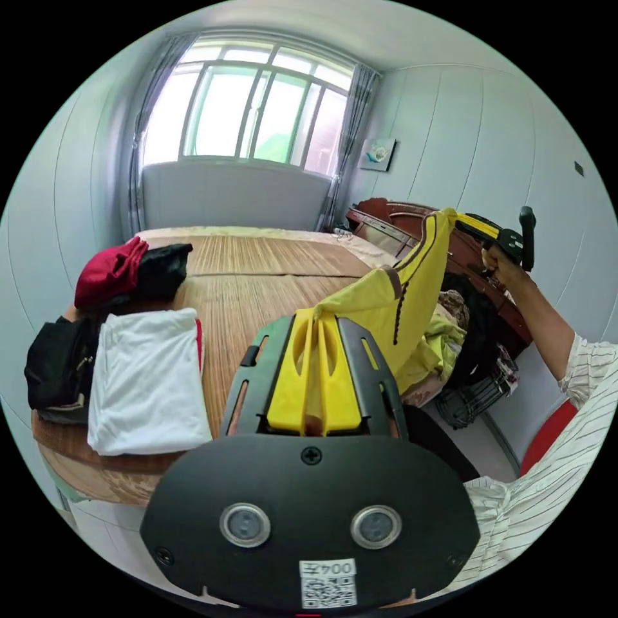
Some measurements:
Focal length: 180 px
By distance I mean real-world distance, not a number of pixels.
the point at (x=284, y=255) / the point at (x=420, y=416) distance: 4 ft
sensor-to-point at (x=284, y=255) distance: 5 ft
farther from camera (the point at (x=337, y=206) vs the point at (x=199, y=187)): the point at (x=337, y=206)
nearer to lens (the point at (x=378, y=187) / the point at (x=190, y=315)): the point at (x=190, y=315)
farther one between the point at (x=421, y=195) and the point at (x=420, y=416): the point at (x=421, y=195)
